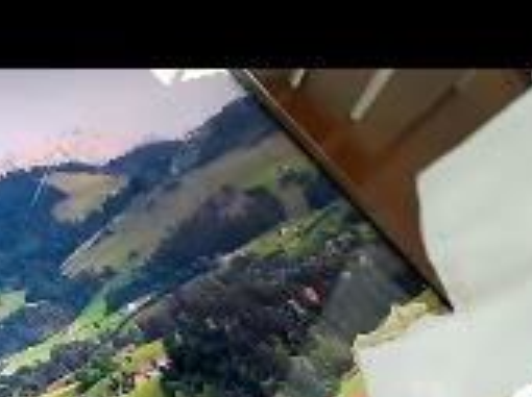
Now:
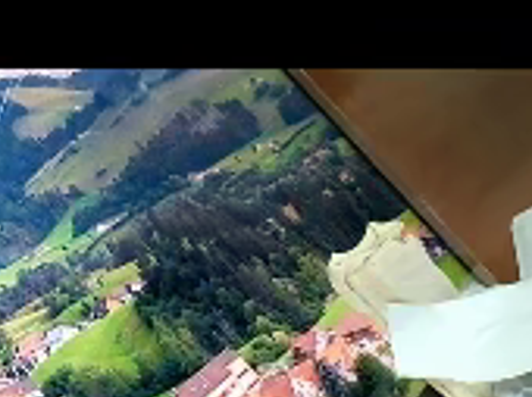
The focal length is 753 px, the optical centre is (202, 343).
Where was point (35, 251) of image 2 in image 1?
[69, 328]
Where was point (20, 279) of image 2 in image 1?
[53, 354]
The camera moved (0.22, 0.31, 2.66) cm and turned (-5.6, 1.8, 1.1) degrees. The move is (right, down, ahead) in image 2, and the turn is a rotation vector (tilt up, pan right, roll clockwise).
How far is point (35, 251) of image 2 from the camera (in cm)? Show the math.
In image 1: (69, 328)
Lens distortion: small
Corrected for the turn = (69, 328) rotated by (5.6, -1.8, -1.1) degrees = (42, 257)
Shift in x = 42 - 35 = 7 px, too small to triangulate
Depth ~ 80.0 cm
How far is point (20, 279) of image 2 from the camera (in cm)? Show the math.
In image 1: (53, 354)
Lens distortion: small
Corrected for the turn = (53, 354) rotated by (5.6, -1.8, -1.1) degrees = (27, 283)
Shift in x = 27 - 20 = 7 px, too small to triangulate
Depth ~ 77.0 cm
